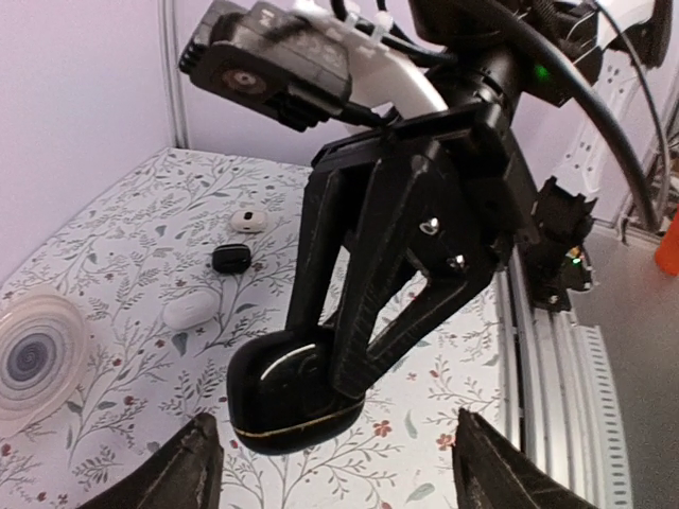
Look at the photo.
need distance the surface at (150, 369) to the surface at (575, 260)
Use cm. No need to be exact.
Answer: 63
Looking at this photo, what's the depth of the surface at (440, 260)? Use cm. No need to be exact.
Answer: 13
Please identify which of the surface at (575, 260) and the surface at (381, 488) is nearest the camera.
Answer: surface at (381, 488)
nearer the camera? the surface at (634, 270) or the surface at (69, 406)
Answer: surface at (69, 406)
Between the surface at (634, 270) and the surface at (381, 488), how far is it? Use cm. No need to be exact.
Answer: 61
